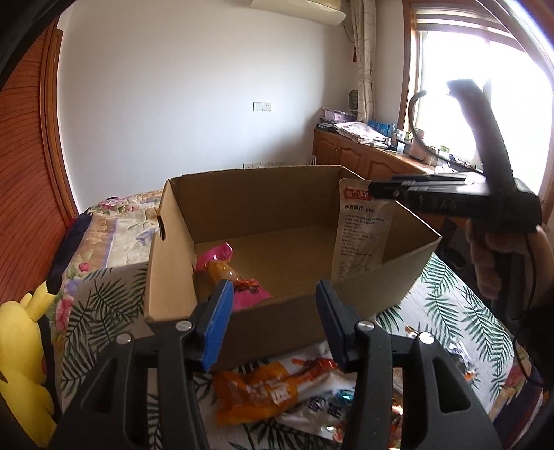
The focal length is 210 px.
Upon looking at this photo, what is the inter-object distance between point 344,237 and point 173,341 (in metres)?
0.219

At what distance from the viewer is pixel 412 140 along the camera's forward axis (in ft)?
4.187

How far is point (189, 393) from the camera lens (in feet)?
0.146

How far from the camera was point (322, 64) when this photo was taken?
5.304 feet

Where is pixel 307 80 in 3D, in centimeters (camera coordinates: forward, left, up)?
(167.8, -31.4, 145.0)

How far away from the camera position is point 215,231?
34.8 centimetres

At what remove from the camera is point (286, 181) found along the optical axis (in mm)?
345

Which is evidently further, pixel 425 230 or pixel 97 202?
pixel 97 202

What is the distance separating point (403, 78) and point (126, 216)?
2.218 metres

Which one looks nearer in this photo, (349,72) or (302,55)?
(302,55)

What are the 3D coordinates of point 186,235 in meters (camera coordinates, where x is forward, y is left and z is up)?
(0.301, 0.135, -0.009)

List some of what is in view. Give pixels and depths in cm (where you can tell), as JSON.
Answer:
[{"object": "candy pack", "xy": [231, 277]}, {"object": "open brown cardboard box", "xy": [287, 313], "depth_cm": 13.9}]

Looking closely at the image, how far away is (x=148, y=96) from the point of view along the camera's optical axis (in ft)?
4.095

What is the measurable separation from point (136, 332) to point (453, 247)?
61.30 inches

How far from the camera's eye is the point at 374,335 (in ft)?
0.218

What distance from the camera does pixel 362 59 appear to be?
1.363m

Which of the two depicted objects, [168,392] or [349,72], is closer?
[168,392]

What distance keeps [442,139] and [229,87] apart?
184.2cm
